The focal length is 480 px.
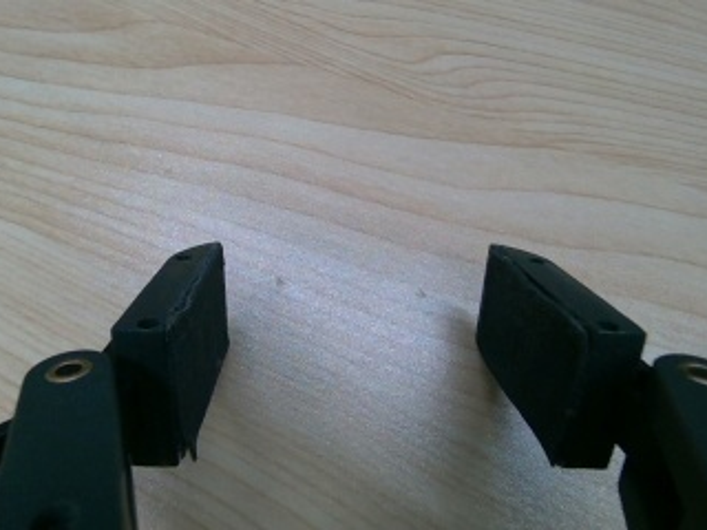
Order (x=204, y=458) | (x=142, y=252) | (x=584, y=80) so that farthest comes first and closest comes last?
(x=584, y=80)
(x=142, y=252)
(x=204, y=458)

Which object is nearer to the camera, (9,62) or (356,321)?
(356,321)

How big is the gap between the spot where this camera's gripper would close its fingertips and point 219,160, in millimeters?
54

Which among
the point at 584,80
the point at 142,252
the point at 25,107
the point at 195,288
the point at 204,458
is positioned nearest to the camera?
the point at 195,288

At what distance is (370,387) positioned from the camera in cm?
10.2

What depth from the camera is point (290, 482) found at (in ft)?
0.301

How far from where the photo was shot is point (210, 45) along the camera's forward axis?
0.503ft

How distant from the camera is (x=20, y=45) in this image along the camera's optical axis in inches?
5.83

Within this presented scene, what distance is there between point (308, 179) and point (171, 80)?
58 mm

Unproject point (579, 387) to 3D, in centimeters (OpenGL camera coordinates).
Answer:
(3.2, -1.7, -7.1)

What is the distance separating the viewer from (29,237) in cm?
11.4

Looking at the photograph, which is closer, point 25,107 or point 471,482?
point 471,482

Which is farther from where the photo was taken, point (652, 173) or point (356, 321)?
point (652, 173)

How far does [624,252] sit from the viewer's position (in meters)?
0.124

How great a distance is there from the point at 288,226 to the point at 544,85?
94mm

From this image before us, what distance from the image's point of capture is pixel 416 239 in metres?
0.121

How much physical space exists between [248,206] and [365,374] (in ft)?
0.172

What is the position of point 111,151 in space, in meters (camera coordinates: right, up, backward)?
(-0.068, 0.032, -0.129)

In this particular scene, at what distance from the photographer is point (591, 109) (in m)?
0.149

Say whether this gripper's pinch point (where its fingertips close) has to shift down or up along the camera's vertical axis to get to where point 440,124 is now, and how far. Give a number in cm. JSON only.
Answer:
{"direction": "up", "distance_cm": 4.7}

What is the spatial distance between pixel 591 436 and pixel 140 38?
0.166 metres

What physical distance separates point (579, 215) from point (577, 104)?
0.042 metres

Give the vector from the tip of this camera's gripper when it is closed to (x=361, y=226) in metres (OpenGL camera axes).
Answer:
(0.002, 0.016, -0.009)

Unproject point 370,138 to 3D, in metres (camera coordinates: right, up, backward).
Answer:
(0.004, 0.036, -0.137)

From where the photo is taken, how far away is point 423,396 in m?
0.102

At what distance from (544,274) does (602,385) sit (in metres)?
0.020

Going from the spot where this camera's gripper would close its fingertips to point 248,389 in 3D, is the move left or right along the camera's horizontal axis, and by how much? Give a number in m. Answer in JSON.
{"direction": "left", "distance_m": 0.022}
